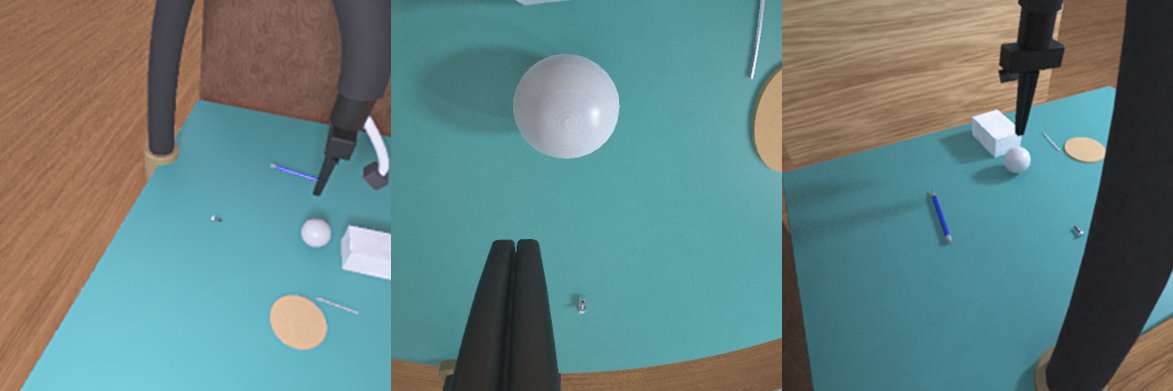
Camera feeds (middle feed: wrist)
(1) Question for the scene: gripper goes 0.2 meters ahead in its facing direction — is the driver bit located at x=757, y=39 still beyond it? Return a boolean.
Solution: False
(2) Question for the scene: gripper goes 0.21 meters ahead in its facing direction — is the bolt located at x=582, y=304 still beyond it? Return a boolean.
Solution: False
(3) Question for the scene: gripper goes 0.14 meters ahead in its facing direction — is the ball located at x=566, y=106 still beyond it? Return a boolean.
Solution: False
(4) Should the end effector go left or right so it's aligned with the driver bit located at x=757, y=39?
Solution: right
